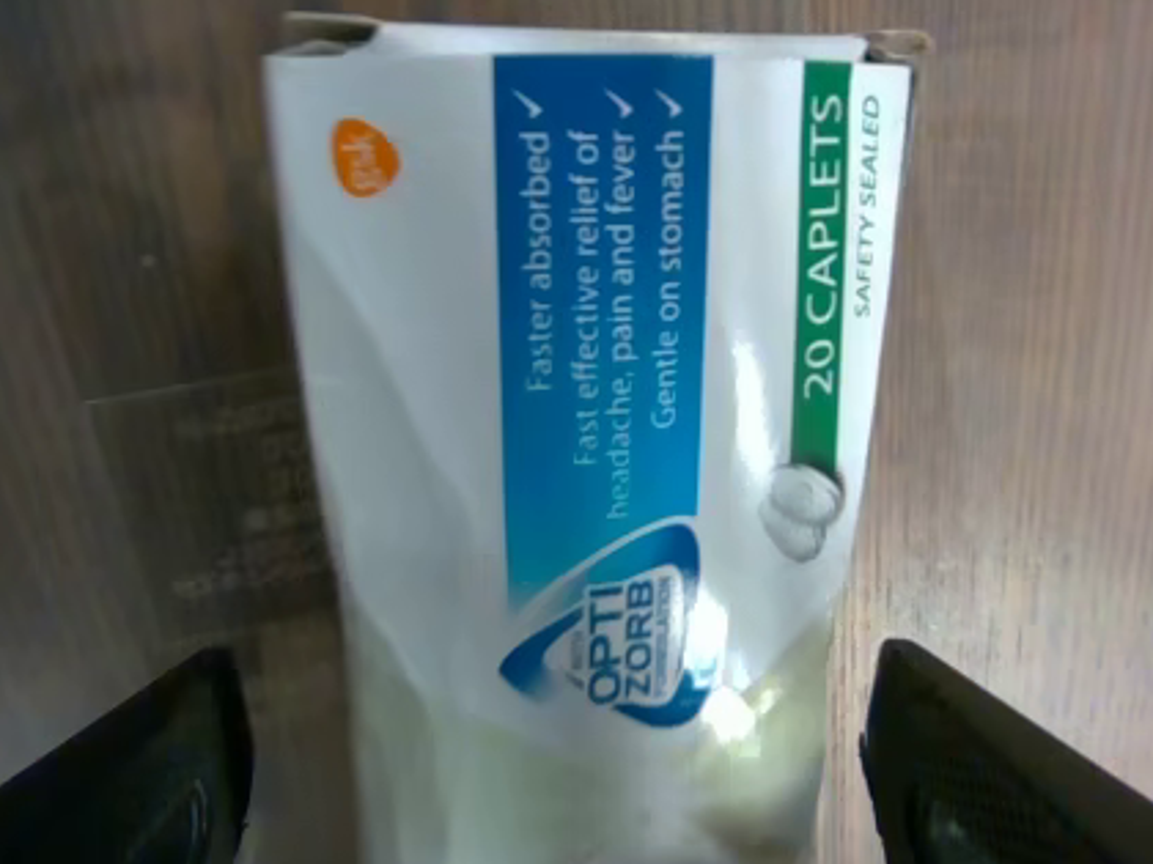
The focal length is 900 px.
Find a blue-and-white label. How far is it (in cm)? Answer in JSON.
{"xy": [602, 113], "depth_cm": 5.6}
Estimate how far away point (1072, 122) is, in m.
0.106
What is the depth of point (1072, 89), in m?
0.105
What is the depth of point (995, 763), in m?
0.069
